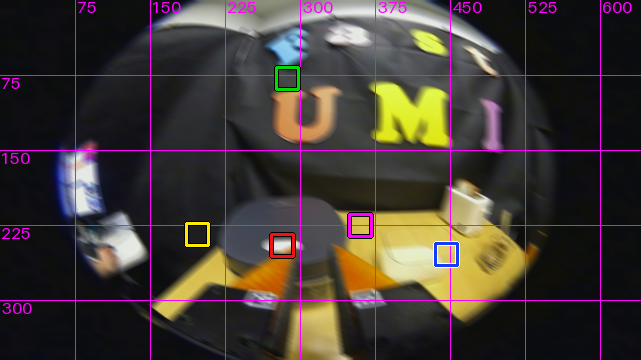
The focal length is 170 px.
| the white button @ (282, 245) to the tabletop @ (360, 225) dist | 45.4 cm |
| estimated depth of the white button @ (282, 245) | 19.0 cm |
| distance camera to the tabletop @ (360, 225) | 58.7 cm |
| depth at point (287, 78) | 67.1 cm |
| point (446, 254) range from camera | 32.3 cm |
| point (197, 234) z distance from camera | 65.4 cm |
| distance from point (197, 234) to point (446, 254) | 107.3 cm |
